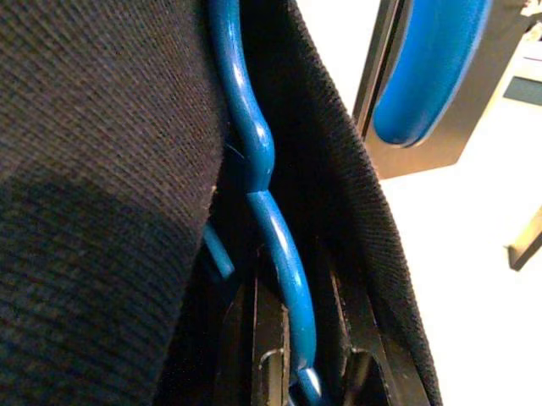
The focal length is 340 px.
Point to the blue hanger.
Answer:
(269,221)

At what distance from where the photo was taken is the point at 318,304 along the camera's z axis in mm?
80

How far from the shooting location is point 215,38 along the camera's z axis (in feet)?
0.23

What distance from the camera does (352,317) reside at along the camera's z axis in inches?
2.83

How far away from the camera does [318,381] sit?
2.92 inches

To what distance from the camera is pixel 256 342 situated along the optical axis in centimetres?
6.7

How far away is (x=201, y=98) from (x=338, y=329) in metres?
0.05

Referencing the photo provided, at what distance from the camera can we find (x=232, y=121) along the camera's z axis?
70mm

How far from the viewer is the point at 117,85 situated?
2.44 inches

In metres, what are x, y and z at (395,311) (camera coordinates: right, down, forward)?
(0.029, 0.027, 0.080)

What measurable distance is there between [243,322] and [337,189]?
38 mm

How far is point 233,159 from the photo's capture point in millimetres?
73

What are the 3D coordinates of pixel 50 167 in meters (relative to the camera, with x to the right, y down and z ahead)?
(-0.036, -0.005, 0.057)
